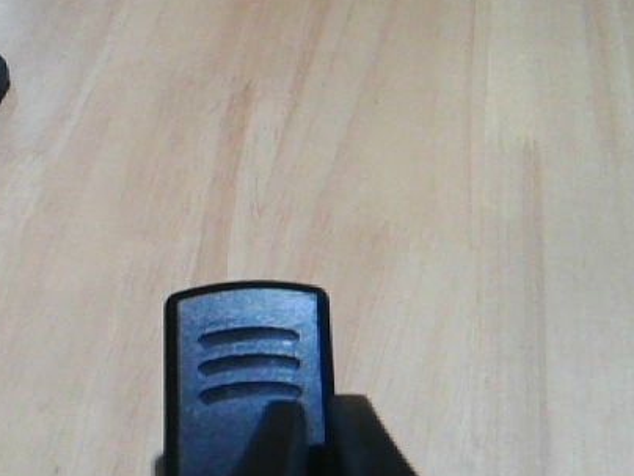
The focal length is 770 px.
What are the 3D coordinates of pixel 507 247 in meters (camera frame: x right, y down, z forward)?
(0.066, 0.003, 0.268)

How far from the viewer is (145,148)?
30.0cm

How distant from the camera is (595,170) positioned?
0.29m

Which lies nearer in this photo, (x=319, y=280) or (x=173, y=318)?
(x=173, y=318)

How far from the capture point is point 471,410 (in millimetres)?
231

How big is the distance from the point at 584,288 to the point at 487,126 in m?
0.08

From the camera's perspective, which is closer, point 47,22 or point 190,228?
point 190,228

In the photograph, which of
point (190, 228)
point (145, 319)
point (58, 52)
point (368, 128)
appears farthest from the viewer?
point (58, 52)

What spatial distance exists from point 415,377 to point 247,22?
7.55 inches

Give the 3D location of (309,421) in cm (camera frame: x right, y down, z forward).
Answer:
(-0.1, 2.6, 10.9)

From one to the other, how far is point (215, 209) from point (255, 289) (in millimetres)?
134

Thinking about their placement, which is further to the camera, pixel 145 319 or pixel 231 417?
pixel 145 319

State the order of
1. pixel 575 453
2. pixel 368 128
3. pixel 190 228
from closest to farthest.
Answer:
pixel 575 453
pixel 190 228
pixel 368 128

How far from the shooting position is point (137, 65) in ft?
1.09

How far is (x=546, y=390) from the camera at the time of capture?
9.26 inches

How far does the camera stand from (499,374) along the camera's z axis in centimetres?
23.8

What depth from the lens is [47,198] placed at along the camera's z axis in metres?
0.28

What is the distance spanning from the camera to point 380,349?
243mm

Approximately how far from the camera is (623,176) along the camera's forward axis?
291 millimetres

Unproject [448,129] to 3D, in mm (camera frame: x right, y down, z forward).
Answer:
(51, -42, 305)

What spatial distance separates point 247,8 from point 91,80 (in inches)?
3.19

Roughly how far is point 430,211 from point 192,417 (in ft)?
0.52

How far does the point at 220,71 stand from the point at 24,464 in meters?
0.18
